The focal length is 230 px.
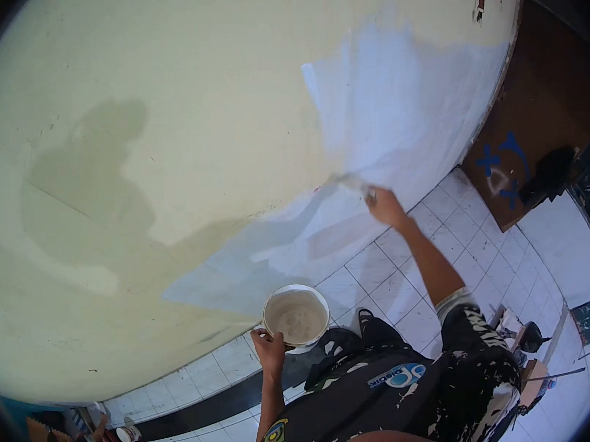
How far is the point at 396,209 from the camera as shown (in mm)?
491

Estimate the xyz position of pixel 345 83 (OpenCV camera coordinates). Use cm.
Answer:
(10.2, -28.3, 39.5)

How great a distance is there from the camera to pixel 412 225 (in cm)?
46.0

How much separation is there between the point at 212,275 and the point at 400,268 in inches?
53.80

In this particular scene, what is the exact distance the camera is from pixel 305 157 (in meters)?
0.495

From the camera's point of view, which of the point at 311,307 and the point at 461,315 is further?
the point at 311,307

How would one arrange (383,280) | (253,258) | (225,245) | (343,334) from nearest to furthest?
(225,245) → (253,258) → (343,334) → (383,280)

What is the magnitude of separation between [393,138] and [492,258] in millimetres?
1721

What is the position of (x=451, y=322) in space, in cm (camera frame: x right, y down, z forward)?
(26.9, 17.5, 29.3)

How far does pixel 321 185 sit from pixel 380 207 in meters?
0.188

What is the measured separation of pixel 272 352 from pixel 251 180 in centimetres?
39.3

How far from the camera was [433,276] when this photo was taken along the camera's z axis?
400mm

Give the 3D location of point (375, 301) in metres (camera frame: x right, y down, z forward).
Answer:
(0.564, 0.569, 1.451)

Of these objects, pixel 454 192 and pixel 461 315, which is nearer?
pixel 461 315

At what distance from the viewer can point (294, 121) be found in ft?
1.308

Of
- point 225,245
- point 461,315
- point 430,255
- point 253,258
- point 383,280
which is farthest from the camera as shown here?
point 383,280

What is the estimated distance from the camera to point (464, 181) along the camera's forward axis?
185.5 centimetres

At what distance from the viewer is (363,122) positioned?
1.737 feet

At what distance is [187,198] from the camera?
0.374m

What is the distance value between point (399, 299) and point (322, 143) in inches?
54.79

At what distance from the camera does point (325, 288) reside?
1582 millimetres

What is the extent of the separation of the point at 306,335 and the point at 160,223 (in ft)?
1.883

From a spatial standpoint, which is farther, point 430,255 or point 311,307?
point 311,307
